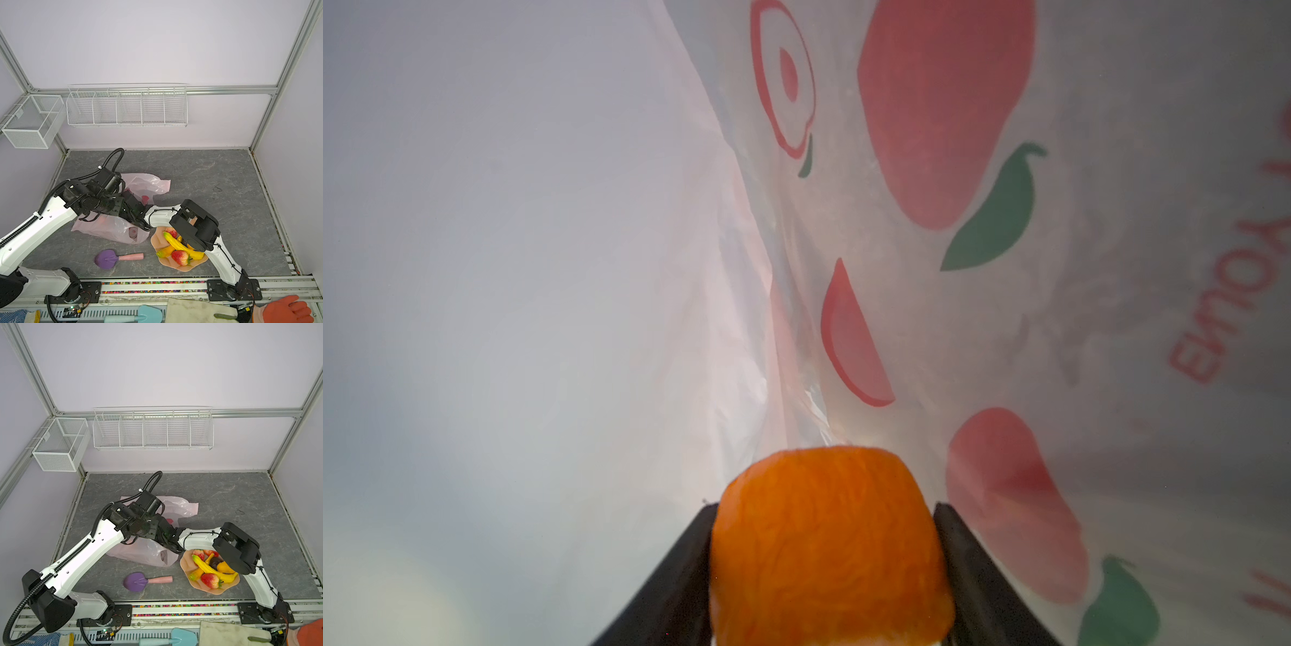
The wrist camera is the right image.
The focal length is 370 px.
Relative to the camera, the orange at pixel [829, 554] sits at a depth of 2.8 in.
